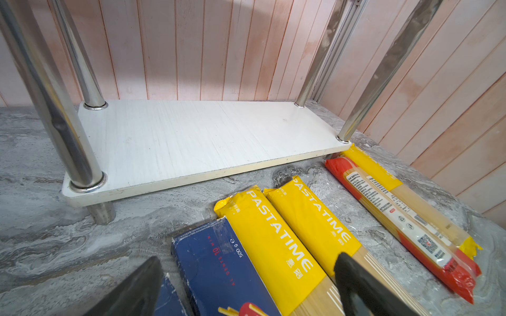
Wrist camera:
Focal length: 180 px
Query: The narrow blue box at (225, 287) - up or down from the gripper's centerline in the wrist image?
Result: In the picture, down.
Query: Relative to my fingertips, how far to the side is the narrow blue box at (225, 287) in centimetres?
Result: Should be 2.1 cm to the left.
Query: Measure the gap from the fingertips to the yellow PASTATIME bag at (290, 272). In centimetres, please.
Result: The fingertips are 14.3 cm from the yellow PASTATIME bag at (290, 272).
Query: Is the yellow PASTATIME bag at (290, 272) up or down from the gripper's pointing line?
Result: In the tool frame, pointing straight at the yellow PASTATIME bag at (290, 272) requires the gripper to move down.
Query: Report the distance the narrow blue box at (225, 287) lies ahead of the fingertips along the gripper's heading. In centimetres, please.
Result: 4.2 cm along the approach axis.
